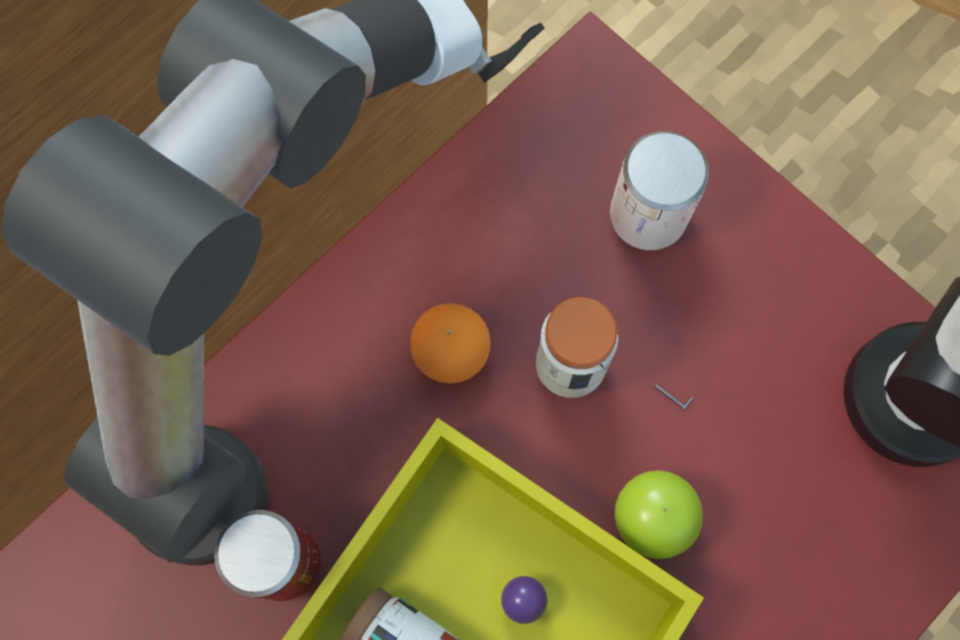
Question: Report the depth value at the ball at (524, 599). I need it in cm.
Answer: approximately 92.0 centimeters

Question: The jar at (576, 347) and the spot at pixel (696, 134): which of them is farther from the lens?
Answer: the spot at pixel (696, 134)

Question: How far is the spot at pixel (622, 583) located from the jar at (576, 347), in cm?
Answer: approximately 22.0 centimeters

